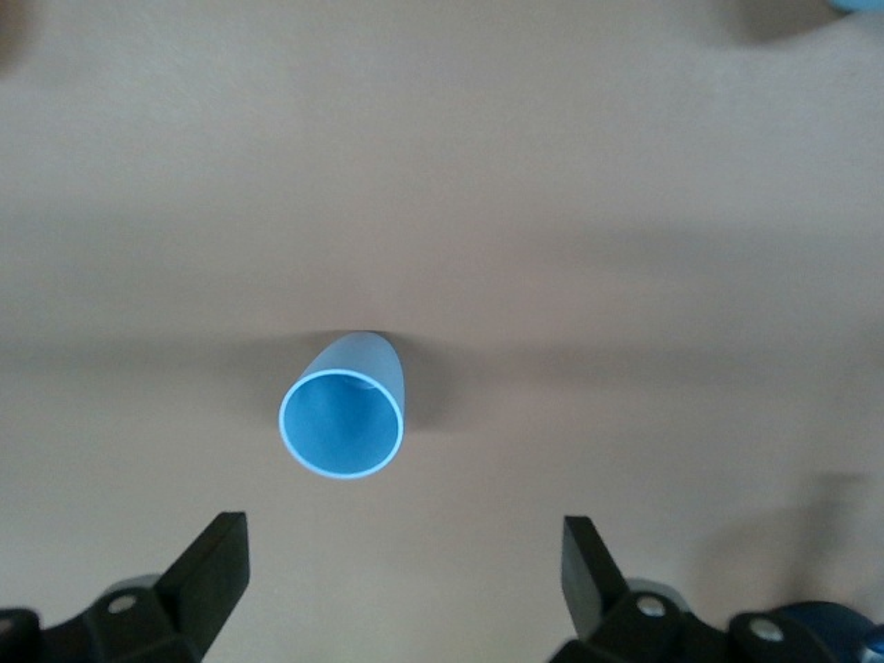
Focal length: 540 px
Operator: How far should the end effector advance along its axis to be level with the brighter cup (centimetres)? Leave out the unit.
Robot: 23.9
Operator: aligned with the brighter cup within 5 centimeters? Yes or no?
Robot: no
